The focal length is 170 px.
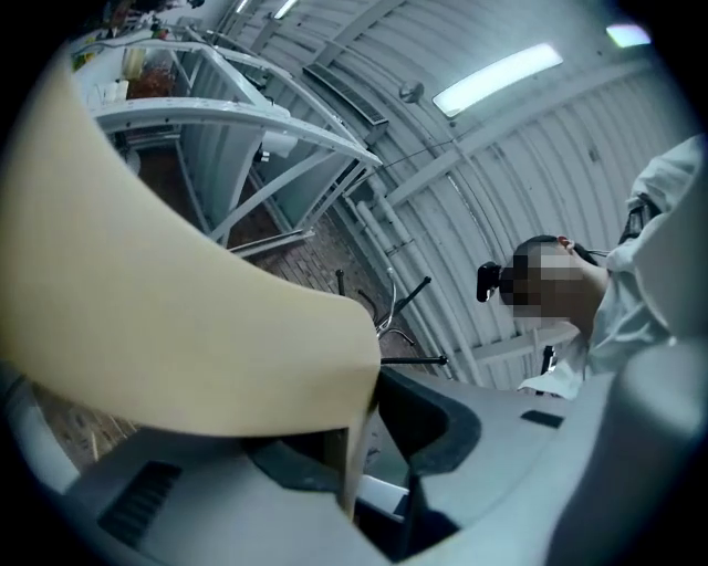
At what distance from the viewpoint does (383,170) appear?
149.9cm

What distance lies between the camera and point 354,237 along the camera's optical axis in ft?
5.205

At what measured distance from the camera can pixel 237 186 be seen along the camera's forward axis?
384 mm

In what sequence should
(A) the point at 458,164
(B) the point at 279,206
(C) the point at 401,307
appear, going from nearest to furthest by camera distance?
1. (C) the point at 401,307
2. (B) the point at 279,206
3. (A) the point at 458,164

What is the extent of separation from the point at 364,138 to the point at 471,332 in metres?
2.325

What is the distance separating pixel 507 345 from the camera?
143.3 centimetres

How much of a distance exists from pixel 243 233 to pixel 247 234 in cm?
2.0

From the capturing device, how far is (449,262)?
1.565m

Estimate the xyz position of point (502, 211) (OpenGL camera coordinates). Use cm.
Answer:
(130.3, 64.9, -113.3)

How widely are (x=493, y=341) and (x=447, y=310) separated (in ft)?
3.212

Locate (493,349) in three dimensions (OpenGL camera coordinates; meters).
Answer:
(1.578, -0.754, -1.523)

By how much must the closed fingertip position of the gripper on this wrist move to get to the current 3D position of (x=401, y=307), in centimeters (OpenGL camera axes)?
(13.7, -2.3, -41.8)

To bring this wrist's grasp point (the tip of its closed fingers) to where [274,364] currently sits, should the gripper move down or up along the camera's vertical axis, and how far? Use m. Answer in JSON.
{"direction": "up", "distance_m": 0.023}

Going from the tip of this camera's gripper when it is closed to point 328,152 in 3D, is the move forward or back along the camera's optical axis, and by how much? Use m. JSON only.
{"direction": "forward", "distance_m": 0.344}

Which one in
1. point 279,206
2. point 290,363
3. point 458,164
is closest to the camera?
point 290,363

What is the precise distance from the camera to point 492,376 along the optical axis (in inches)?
67.87

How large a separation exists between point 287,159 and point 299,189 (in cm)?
20.2

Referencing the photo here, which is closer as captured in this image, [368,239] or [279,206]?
[279,206]

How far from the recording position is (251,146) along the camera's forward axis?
30.0cm

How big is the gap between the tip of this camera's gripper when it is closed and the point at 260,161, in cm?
52.3

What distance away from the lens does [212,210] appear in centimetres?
53.2

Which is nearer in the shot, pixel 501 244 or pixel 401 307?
pixel 401 307

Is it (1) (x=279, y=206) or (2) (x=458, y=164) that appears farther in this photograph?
(2) (x=458, y=164)

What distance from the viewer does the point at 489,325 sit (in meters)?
1.571

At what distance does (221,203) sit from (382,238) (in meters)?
1.149

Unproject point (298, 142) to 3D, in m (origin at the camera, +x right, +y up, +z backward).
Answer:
(-0.304, 0.747, -0.690)

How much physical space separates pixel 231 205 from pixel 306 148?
1.727ft
